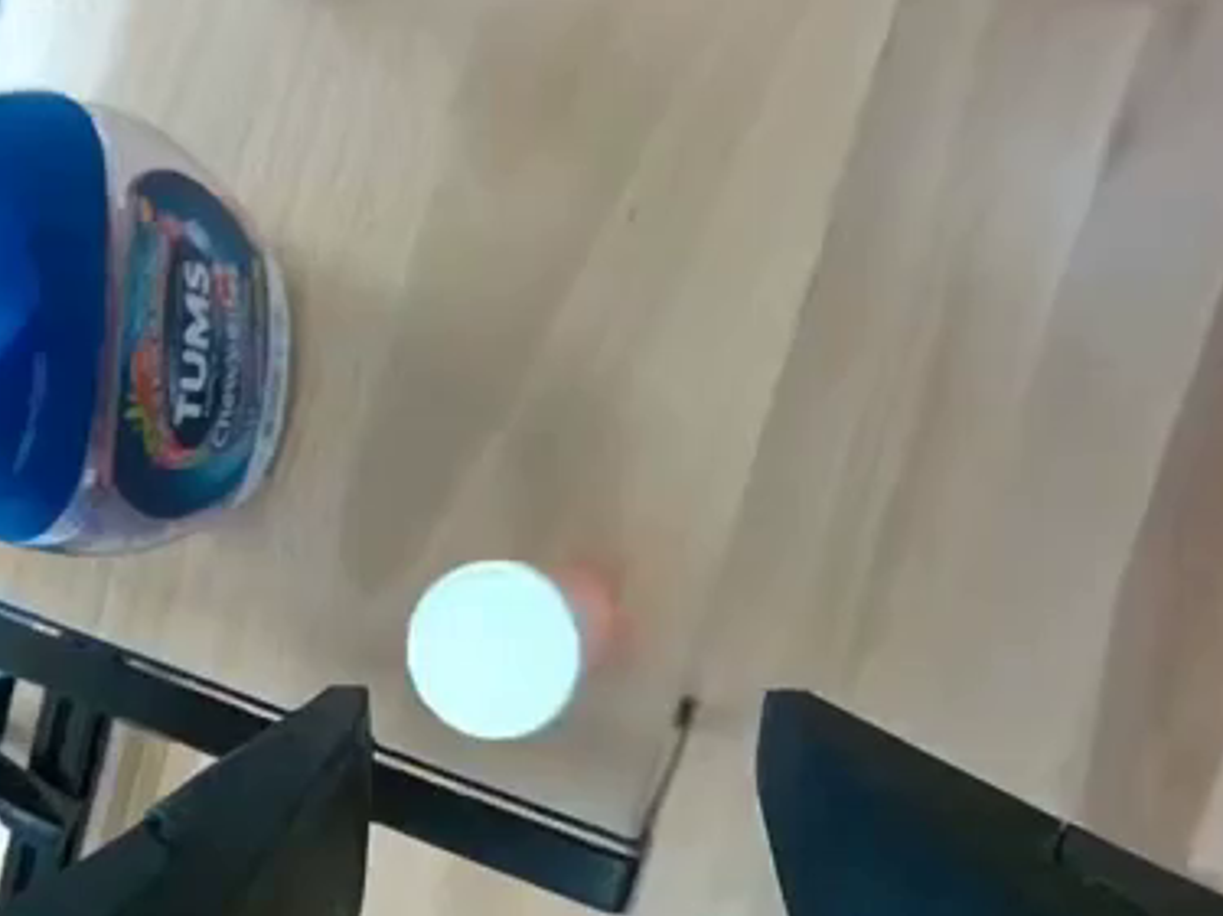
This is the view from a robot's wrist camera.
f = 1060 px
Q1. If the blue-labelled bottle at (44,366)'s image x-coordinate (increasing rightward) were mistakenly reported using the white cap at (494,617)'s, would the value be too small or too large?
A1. too large

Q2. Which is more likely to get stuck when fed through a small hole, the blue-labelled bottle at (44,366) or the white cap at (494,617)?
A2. the blue-labelled bottle

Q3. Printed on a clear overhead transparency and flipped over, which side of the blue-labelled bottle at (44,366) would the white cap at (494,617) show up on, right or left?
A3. left

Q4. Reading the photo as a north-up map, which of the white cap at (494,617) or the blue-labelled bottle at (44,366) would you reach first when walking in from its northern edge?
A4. the blue-labelled bottle

